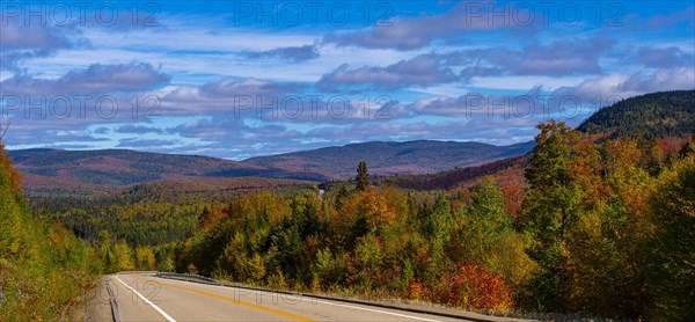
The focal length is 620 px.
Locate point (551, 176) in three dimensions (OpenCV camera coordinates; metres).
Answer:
(20.99, 1.61, 64.12)

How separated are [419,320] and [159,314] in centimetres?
1019

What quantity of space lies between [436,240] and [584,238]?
29865 millimetres

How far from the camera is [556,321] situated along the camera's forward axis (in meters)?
18.1

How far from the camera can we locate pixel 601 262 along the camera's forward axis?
39.2 meters

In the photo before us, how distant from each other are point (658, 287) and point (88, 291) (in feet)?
128

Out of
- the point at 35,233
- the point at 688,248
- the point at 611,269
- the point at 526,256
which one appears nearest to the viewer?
the point at 688,248

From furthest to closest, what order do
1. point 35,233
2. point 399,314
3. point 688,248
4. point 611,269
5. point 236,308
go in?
point 35,233 → point 611,269 → point 688,248 → point 236,308 → point 399,314

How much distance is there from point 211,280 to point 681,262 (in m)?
36.6

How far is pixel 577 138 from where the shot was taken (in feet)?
226

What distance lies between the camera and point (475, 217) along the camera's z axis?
2936 inches

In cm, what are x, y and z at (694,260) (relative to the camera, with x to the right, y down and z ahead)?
(1720, 491, 3097)

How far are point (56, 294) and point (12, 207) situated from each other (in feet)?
68.9

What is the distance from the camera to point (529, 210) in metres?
61.1

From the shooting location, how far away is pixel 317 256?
78.8 meters

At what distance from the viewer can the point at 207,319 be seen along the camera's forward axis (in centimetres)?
1981

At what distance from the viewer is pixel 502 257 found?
55.4 m

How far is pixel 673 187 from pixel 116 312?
29.7 m

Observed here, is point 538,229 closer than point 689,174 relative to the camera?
No

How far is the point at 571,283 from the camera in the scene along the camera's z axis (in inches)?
1671

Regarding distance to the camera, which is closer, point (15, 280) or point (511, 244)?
point (15, 280)

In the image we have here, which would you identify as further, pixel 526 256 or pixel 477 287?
pixel 526 256

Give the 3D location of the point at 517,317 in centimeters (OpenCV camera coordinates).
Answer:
(494, 457, 1817)
